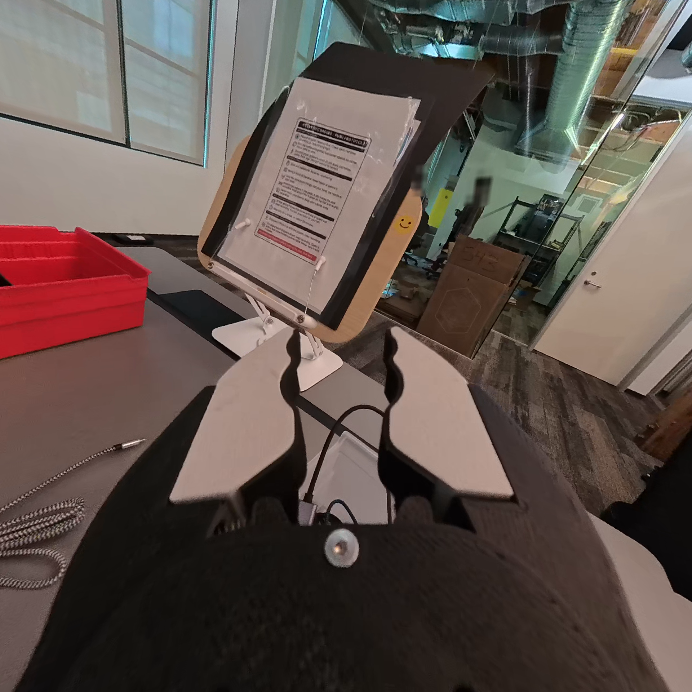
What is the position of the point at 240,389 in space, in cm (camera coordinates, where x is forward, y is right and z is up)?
(9.1, -3.3, -1.4)

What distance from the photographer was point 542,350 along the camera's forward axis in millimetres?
3483

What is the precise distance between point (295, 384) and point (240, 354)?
44.6 centimetres

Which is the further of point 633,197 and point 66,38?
point 633,197

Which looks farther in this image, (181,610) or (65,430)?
(65,430)

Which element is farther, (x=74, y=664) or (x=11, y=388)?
(x=11, y=388)

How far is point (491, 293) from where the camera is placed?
95.82 inches

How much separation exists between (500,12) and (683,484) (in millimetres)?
3862

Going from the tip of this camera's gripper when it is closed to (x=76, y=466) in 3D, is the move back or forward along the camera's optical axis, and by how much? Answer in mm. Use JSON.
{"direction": "forward", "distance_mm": 135}

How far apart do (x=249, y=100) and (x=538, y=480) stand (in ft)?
12.446

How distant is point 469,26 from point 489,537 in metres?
4.802

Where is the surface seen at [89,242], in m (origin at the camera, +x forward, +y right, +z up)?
(0.514, -0.454, 0.183)

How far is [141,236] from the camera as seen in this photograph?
2.732 meters

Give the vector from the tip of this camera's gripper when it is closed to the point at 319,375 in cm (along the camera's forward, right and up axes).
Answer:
(39.1, -4.7, -6.1)

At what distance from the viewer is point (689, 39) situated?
217.1cm

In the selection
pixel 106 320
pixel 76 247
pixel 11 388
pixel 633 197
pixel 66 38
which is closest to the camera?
pixel 11 388

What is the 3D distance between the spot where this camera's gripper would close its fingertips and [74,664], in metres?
0.122

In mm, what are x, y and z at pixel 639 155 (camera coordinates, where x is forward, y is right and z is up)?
(3130, 3161, 2053)

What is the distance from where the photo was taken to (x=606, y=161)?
3.623 m

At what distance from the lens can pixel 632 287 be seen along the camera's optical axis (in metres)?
2.954

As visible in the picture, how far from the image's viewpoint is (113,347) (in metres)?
0.442

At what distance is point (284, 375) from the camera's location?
0.319ft

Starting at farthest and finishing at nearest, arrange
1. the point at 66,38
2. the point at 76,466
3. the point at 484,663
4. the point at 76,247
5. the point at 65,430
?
the point at 66,38
the point at 76,247
the point at 65,430
the point at 76,466
the point at 484,663

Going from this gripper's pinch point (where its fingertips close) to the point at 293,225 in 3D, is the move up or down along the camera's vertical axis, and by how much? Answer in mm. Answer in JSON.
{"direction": "up", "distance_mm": 171}

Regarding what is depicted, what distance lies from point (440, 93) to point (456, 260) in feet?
7.527

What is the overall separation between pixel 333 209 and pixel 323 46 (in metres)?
4.779

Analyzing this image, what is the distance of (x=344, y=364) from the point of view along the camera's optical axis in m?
0.601
